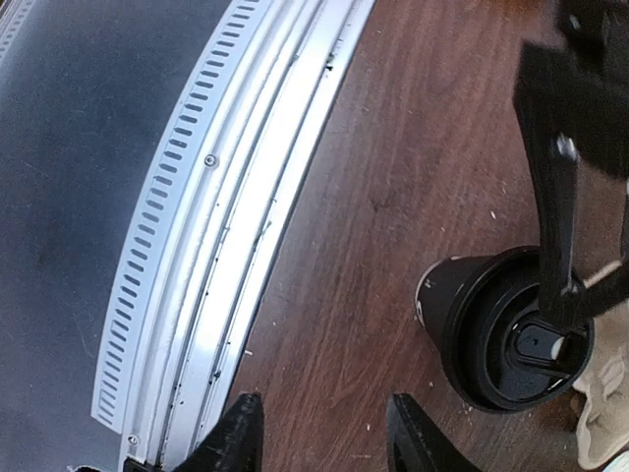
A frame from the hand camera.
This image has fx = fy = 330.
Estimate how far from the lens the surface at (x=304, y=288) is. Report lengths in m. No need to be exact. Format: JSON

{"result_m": 0.25}

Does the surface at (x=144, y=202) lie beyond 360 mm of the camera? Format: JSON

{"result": false}

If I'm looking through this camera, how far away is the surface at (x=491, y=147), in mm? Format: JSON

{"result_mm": 253}

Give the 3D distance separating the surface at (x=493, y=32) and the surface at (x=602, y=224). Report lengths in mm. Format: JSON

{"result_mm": 219}

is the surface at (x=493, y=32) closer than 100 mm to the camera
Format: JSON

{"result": false}

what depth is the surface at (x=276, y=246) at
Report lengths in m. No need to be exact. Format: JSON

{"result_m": 0.25}

